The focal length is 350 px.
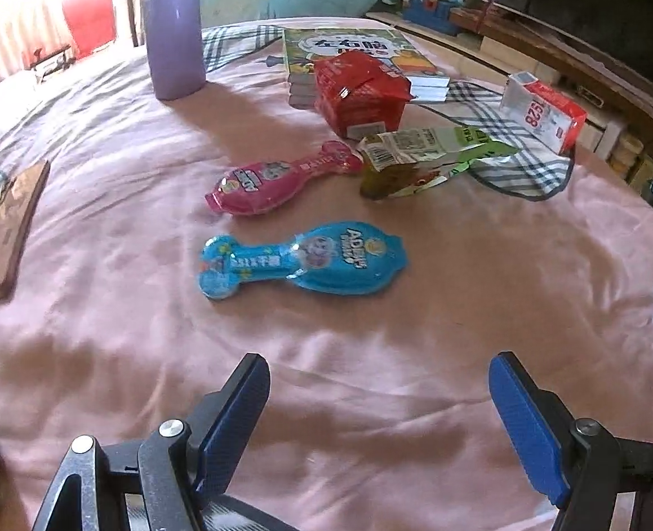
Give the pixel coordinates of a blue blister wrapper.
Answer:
[302, 260]

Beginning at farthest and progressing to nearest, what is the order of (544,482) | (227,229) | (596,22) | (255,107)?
(596,22), (255,107), (227,229), (544,482)

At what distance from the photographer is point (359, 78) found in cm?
22.6

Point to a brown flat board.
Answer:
(1, 240)

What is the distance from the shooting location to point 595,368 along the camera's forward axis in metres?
0.143

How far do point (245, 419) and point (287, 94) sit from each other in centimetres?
30.2

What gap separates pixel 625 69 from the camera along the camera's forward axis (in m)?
0.710

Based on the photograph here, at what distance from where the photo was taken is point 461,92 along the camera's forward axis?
13.26 inches

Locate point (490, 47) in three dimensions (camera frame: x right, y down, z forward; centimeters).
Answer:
(56.6, -80.6, 98.6)

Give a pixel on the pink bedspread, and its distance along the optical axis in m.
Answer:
(430, 330), 0.163 m

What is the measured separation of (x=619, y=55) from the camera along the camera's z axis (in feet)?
2.332

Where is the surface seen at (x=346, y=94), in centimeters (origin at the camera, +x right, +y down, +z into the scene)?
(1.1, -12.1, 22.6)

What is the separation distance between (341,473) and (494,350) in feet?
0.310

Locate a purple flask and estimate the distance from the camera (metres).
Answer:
[174, 14], 0.254 metres

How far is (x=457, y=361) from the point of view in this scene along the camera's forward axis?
15.3 cm

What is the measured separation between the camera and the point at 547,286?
178 millimetres

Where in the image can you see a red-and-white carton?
(543,113)

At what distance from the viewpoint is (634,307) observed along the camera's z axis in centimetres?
16.5

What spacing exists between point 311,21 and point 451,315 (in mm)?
527

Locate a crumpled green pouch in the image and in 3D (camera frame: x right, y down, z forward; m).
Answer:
(424,160), at (0.056, -0.061, 0.192)

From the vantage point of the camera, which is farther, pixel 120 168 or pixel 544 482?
pixel 120 168

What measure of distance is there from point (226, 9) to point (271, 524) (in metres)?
1.847

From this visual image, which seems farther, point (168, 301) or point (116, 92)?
point (116, 92)
